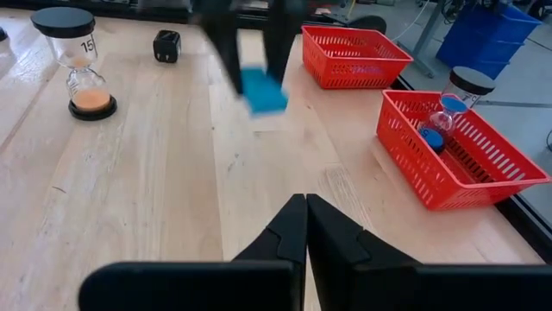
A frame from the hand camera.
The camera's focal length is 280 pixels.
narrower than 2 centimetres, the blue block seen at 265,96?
No.
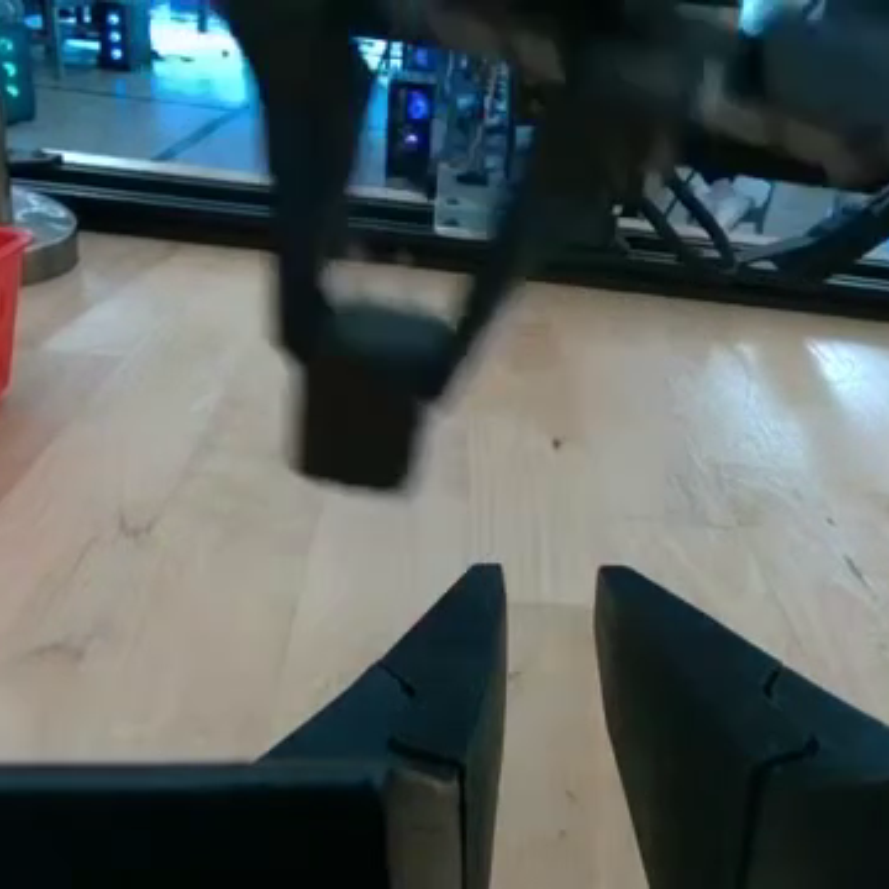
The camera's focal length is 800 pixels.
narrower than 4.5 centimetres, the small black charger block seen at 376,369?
Yes.
